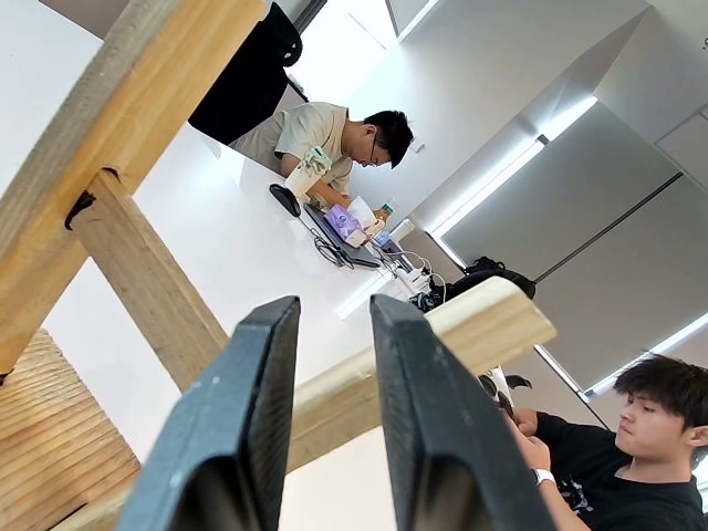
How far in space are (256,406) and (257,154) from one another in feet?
4.241

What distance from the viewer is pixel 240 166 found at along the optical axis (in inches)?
32.55

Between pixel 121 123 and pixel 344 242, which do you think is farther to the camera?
pixel 344 242

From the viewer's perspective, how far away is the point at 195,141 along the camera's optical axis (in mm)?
708

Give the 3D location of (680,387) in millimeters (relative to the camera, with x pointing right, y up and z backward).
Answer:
(774, -238, -765)

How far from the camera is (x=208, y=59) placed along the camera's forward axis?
13.1cm

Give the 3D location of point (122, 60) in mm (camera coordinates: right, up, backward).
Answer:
(-76, 77, -114)

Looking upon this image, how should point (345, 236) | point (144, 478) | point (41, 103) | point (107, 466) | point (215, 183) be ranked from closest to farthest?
point (144, 478) → point (107, 466) → point (41, 103) → point (215, 183) → point (345, 236)

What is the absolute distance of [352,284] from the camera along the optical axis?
0.843 meters

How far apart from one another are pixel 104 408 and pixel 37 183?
15.7 centimetres

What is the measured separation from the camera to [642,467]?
2.605 feet

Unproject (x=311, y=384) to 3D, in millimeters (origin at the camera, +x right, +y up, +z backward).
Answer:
(-11, -34, -113)

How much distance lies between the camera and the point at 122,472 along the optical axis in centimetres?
17.8

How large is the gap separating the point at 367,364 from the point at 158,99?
0.410 ft

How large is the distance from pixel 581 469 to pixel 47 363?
1152 millimetres

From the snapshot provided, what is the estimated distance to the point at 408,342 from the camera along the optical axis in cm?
7.2

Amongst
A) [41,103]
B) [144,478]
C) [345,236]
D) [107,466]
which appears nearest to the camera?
[144,478]

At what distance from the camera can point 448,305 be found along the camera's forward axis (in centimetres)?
10.4

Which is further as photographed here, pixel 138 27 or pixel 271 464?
pixel 138 27

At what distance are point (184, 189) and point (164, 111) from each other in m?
0.421

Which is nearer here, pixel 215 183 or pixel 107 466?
pixel 107 466

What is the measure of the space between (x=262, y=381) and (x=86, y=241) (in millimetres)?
113

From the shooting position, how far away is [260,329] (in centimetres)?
7.7
